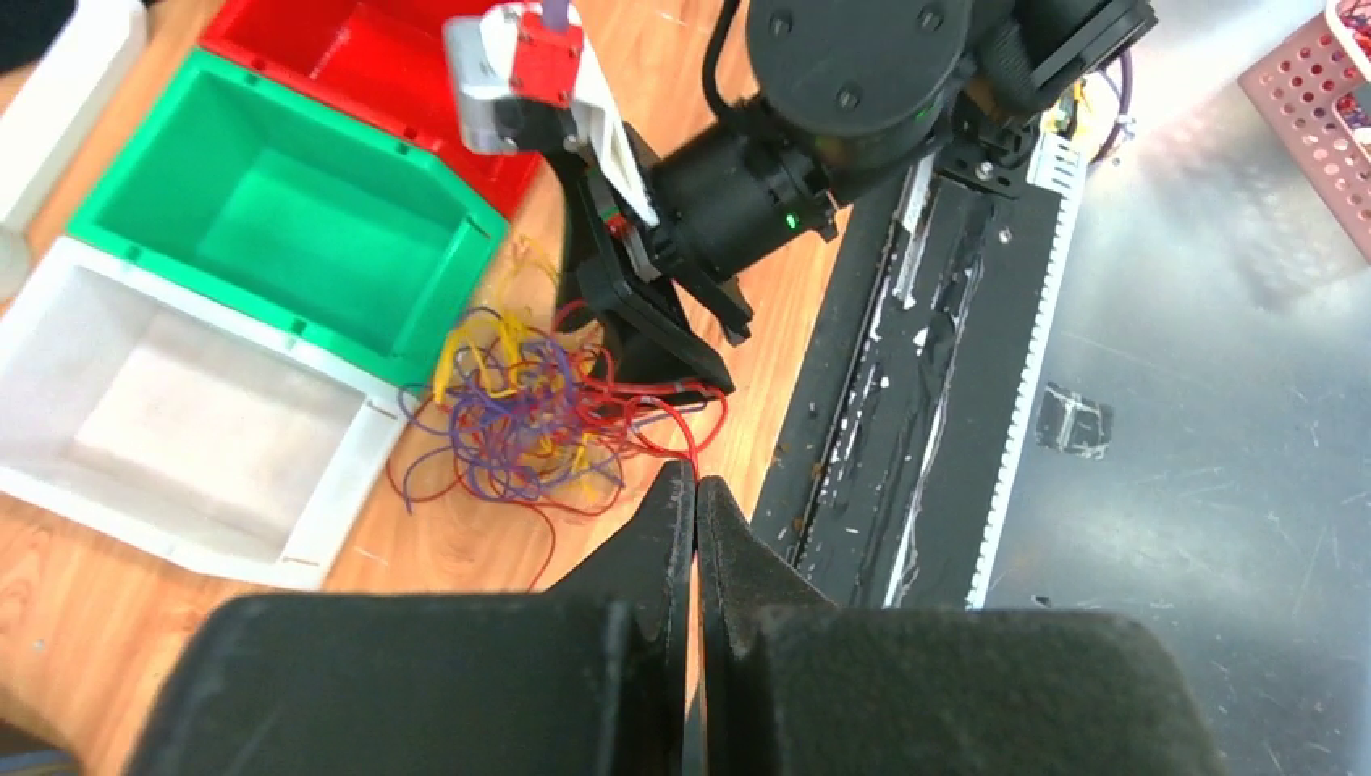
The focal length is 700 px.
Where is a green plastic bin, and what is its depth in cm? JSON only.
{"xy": [264, 201], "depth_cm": 44.0}
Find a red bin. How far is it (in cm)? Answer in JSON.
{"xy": [350, 49], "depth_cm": 46.5}
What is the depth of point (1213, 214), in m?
0.554
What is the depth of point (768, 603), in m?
0.079
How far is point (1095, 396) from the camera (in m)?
0.506
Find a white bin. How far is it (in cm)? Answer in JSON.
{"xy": [198, 435], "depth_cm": 41.0}
